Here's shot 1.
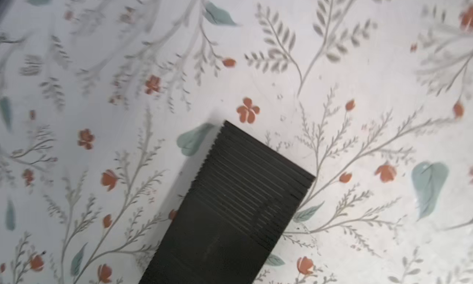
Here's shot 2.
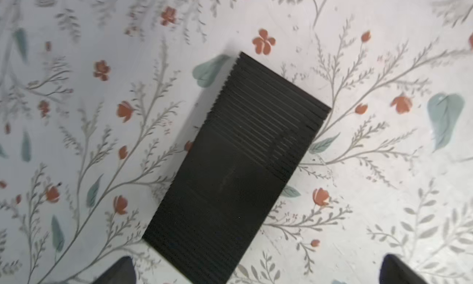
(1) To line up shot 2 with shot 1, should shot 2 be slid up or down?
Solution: down
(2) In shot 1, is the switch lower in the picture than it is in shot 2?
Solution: yes
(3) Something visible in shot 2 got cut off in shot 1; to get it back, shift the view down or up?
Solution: down
